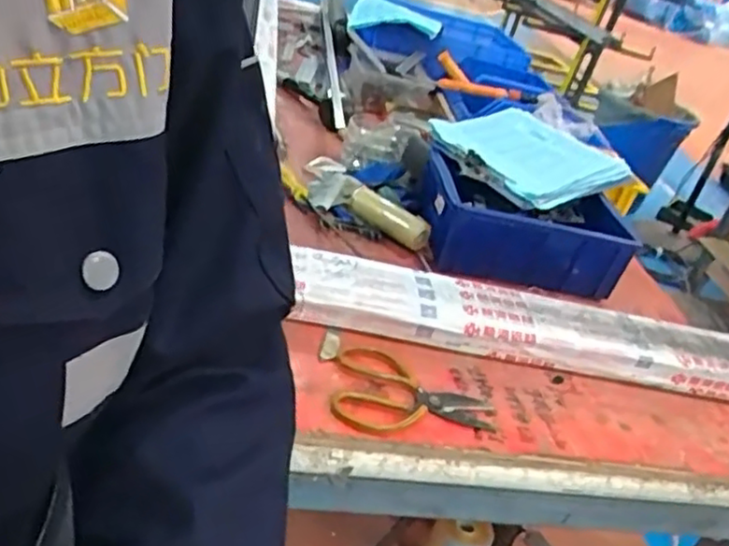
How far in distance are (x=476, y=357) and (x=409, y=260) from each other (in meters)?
0.205

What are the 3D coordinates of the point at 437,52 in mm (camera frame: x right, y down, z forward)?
(162, -487, 1528)

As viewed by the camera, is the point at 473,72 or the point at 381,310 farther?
the point at 473,72

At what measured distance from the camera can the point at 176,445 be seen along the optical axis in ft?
1.009

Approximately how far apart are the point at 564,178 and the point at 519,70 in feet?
1.674

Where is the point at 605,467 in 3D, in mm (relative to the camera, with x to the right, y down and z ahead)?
(251, 203, 720)

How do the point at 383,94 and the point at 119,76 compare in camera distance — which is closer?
the point at 119,76

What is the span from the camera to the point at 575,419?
0.759m

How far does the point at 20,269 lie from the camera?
22.5 centimetres

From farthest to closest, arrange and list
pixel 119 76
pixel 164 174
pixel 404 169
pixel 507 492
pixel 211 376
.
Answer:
pixel 404 169, pixel 507 492, pixel 211 376, pixel 164 174, pixel 119 76

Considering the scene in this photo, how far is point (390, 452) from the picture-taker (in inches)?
26.15

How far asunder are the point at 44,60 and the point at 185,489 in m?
0.184

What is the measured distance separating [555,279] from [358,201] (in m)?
0.323

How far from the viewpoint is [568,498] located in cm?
72.1

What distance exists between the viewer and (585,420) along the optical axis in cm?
76.3

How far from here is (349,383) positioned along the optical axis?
0.718 meters

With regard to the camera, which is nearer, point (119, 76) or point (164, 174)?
point (119, 76)

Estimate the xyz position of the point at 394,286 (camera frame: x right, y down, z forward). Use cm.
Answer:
(3.6, 1.6, 81.2)

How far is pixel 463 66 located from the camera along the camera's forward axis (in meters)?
1.487

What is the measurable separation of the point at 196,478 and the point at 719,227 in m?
2.733

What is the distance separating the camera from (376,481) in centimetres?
68.0

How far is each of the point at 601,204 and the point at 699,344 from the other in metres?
0.276

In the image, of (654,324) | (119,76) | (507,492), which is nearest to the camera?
(119,76)
